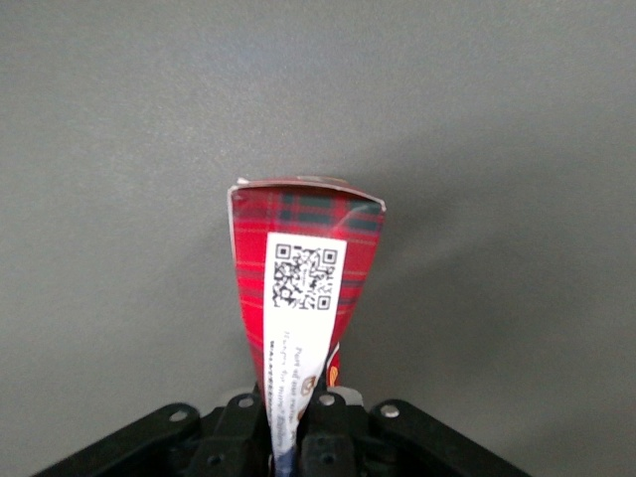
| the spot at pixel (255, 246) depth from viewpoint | 88 mm |
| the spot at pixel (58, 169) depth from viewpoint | 197 mm |
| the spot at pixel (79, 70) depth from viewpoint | 188 mm |
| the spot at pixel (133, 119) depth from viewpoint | 193 mm |
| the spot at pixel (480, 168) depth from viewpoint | 200 mm |
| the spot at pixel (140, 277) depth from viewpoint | 209 mm |
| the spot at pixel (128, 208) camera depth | 202 mm |
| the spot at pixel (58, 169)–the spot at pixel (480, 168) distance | 219 mm |
